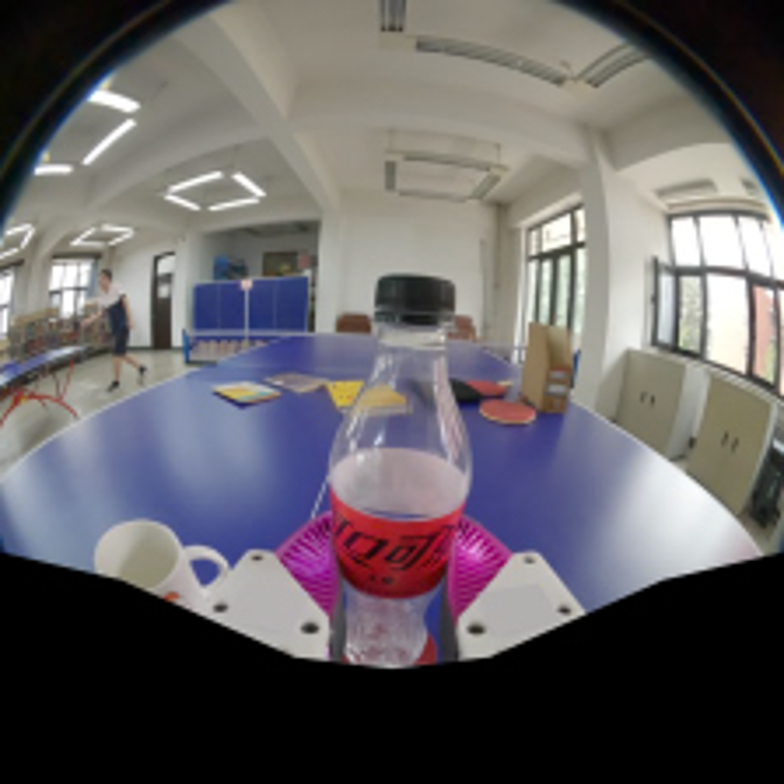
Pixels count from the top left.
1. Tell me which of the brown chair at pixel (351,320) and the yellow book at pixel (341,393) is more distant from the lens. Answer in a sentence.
In this photo, of the brown chair at pixel (351,320) and the yellow book at pixel (341,393), the more distant one is the brown chair.
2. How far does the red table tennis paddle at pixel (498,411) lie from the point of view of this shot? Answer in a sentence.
The range from the camera to the red table tennis paddle at pixel (498,411) is 799 mm.
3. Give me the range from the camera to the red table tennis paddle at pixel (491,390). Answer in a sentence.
The red table tennis paddle at pixel (491,390) is at a depth of 992 mm.
